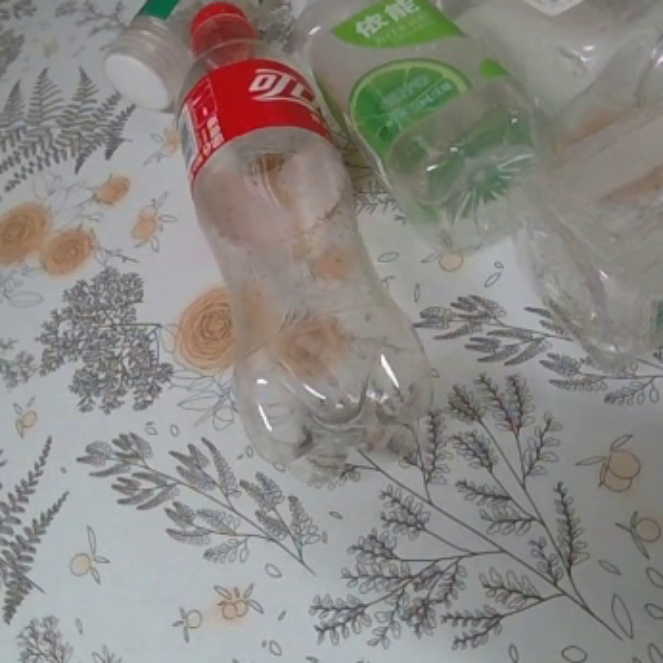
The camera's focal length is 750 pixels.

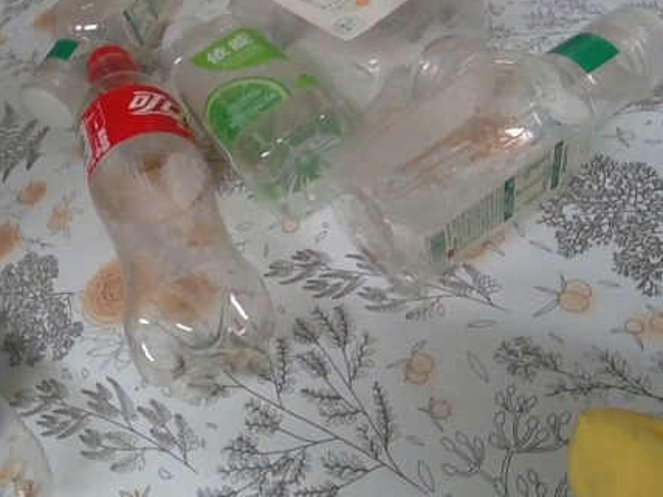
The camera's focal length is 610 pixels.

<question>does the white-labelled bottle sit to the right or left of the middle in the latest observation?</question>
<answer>right</answer>
